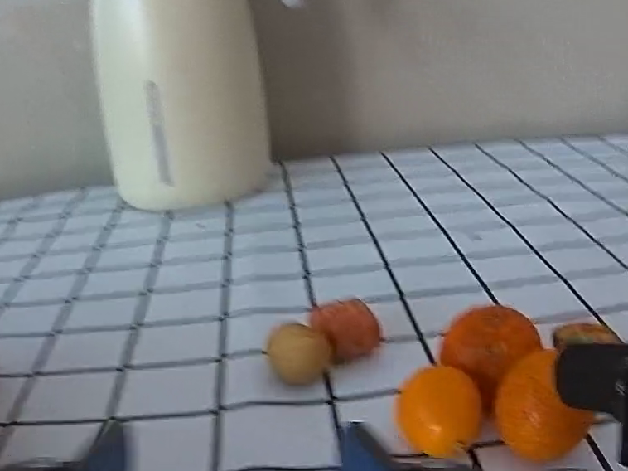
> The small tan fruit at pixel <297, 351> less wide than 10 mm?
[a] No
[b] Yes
a
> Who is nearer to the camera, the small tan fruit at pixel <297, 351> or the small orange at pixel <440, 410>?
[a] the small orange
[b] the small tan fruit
a
